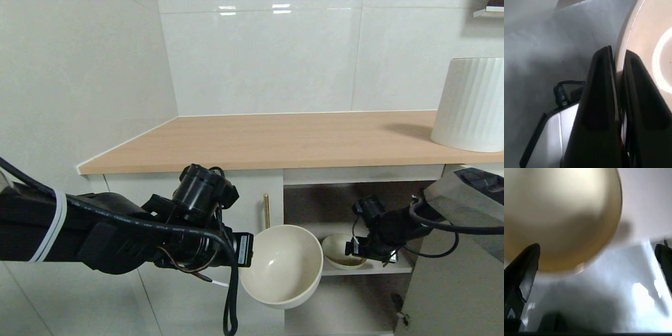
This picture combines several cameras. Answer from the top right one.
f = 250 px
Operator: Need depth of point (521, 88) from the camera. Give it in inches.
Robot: Estimated at 27.9 in.
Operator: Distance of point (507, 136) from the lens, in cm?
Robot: The depth is 71.5 cm.
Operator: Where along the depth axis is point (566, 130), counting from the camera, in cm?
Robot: Maybe 50.1 cm.
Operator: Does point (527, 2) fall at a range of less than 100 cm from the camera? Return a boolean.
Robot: true
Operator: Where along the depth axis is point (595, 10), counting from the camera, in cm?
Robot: Close to 73.8 cm.
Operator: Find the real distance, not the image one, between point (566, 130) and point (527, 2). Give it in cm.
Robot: Close to 25.6 cm.
